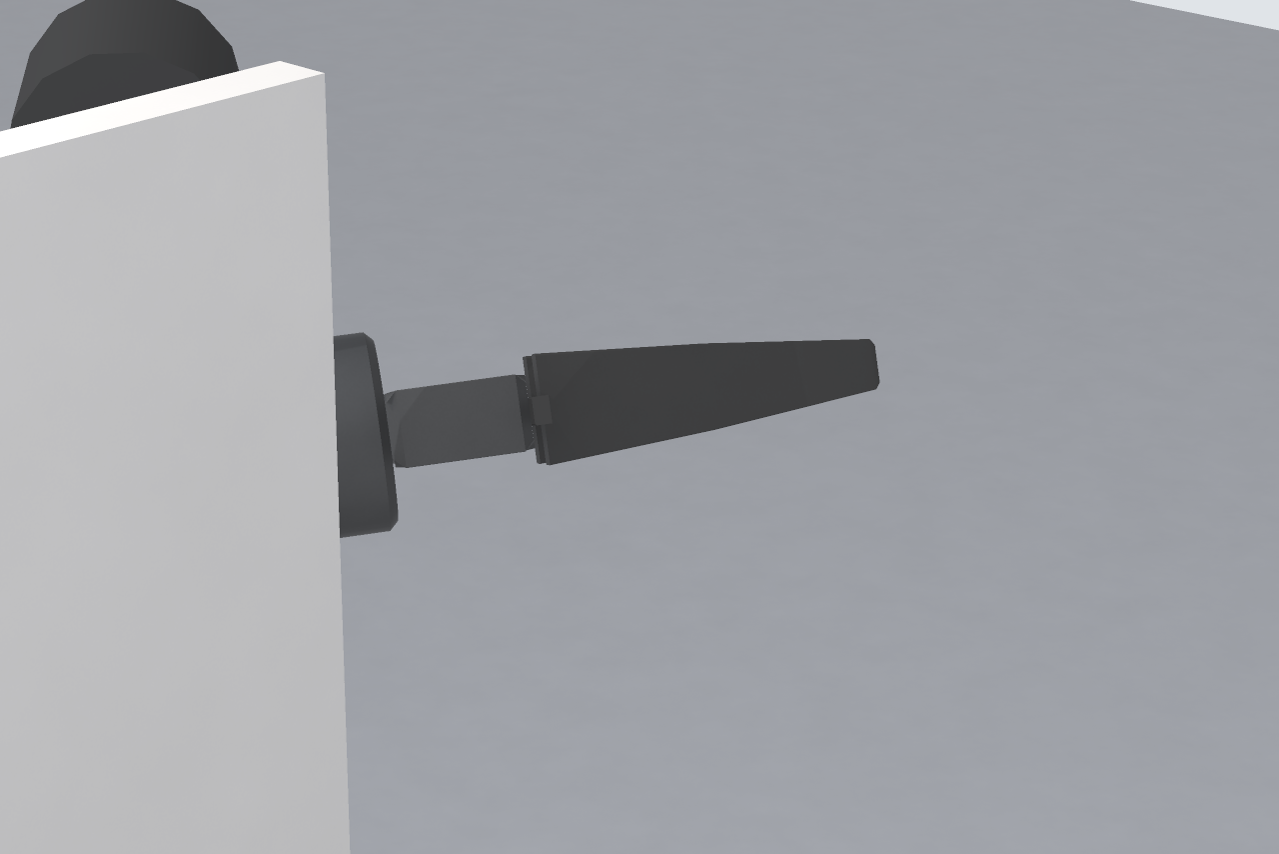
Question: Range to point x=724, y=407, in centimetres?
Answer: 101.3 centimetres

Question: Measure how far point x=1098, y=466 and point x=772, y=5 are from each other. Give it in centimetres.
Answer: 226.0 centimetres

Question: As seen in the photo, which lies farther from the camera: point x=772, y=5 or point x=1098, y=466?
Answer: point x=772, y=5

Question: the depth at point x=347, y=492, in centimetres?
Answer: 99.1 centimetres

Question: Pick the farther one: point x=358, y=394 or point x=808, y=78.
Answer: point x=808, y=78

